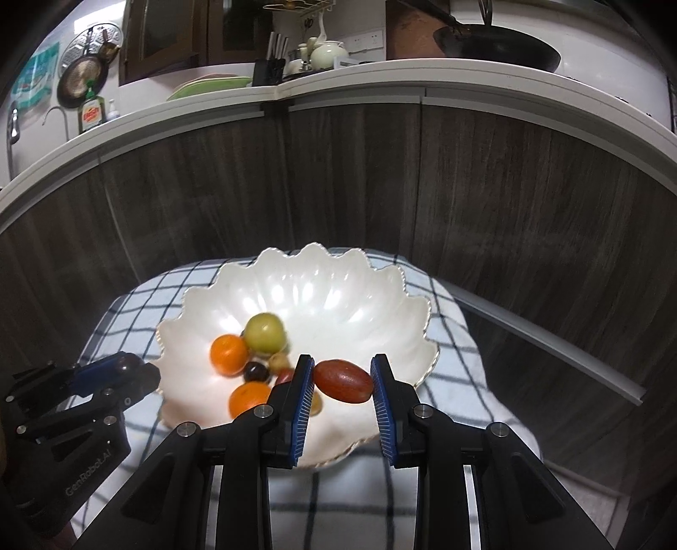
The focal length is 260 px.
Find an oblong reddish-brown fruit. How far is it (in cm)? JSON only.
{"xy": [343, 380], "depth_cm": 10.5}
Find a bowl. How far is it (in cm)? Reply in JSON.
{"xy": [338, 274], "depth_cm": 33.6}
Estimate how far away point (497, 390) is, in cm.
46.5
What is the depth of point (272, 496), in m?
0.162
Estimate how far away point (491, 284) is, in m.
0.394
